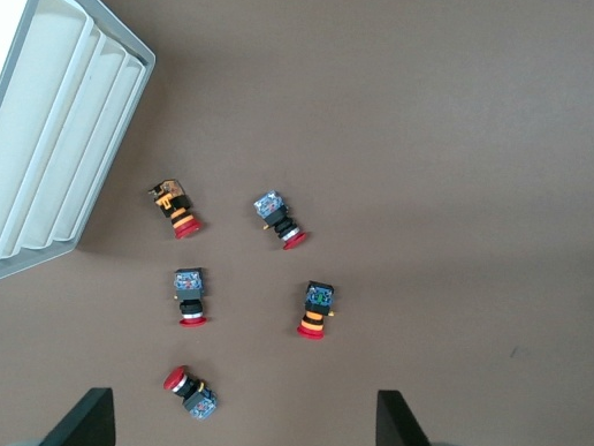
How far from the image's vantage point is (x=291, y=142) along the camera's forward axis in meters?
0.612

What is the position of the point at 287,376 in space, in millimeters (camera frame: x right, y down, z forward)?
(-15, 228, 651)

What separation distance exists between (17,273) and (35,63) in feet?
1.250

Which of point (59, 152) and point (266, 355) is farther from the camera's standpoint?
point (266, 355)

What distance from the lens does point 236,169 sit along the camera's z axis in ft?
2.010

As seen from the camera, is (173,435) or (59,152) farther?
(173,435)

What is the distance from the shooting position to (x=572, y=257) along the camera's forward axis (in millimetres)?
652

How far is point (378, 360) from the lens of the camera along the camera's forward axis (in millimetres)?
655

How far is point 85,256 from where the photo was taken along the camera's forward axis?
614 millimetres

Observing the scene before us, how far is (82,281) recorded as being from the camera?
0.618 metres

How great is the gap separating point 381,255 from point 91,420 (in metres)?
0.542

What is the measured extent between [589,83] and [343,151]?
1.116ft

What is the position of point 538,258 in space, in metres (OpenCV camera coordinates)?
(0.343, 0.052, 0.649)

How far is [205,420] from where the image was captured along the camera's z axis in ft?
2.139

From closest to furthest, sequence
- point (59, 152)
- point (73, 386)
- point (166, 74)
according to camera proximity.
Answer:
1. point (59, 152)
2. point (166, 74)
3. point (73, 386)

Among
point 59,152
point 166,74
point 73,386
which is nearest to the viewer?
point 59,152

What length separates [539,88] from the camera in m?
0.622

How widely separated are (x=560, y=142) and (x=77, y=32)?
0.605 m

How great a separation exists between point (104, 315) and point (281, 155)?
34.3 cm

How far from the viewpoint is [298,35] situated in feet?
1.958

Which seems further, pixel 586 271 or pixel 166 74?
pixel 586 271

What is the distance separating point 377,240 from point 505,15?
13.23 inches

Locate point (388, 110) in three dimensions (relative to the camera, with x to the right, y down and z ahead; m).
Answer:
(0.122, -0.151, 0.614)
